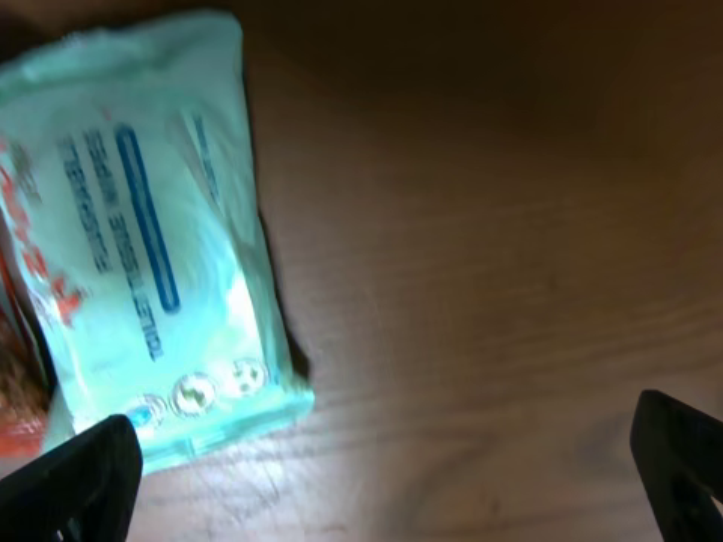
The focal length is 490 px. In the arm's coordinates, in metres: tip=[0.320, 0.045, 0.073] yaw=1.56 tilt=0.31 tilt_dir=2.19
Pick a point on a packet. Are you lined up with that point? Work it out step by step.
Packet: pixel (97, 130)
Going straight down, the gripper lands at: (314, 309)
Gap right in the picture: about -0.054 m
Gap up in the picture: about 0.060 m
Picture right, in the arm's axes = (cos(yaw), sin(yaw)) = (cos(1.56), sin(1.56)) = (0.011, 1.000)
Picture up, in the arm's axes = (-sin(yaw), cos(yaw)) = (-1.000, 0.011)
Move = gap right * picture right + gap up * picture up = -0.054 * (0.011, 1.000) + 0.060 * (-1.000, 0.011) = (-0.061, -0.053) m
New position = tip + move = (0.320, 0.045) + (-0.061, -0.053) = (0.259, -0.008) m
Length of the move = sqrt((-0.061)^2 + (-0.053)^2) = 0.081 m
Lined up (within 0.02 m)? 0.081 >= 0.02, so no
